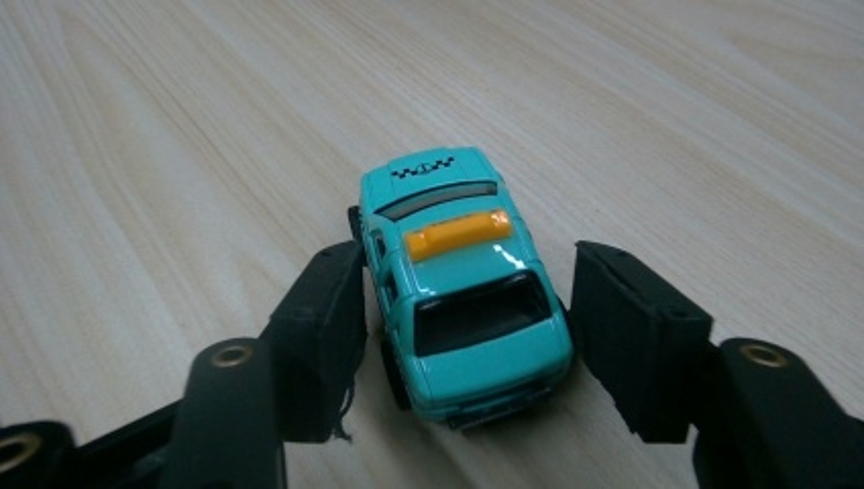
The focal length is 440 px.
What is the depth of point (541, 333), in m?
0.079
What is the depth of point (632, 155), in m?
0.136
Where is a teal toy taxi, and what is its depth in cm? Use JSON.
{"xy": [475, 345], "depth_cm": 7.8}
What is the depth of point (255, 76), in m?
0.160
